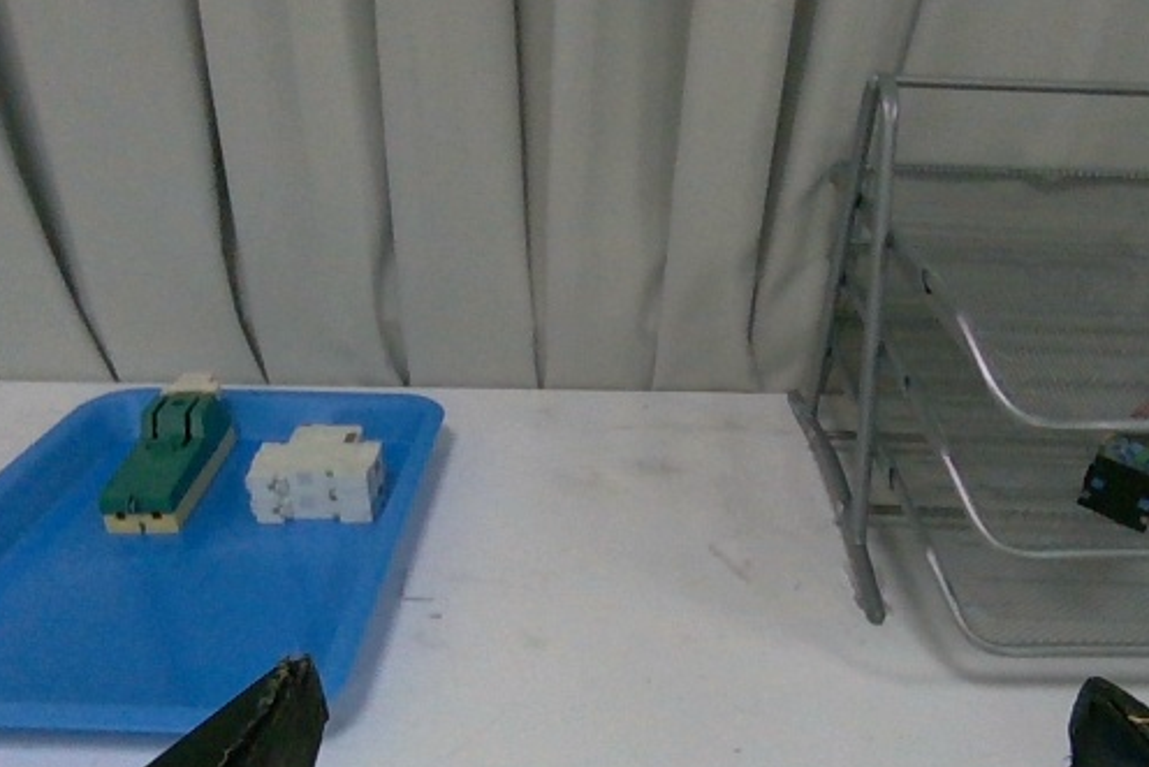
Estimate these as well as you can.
Input: Do you know how wide the white terminal block at (318, 478) is in metres? Number only.
Output: 0.084
Input: Depth to the green-topped switch block at (165, 455), please. Answer in metres. Number only.
Output: 0.601
Input: What's the distance to the white terminal block at (318, 478) from the camera position in metres? Number only.
Output: 0.577
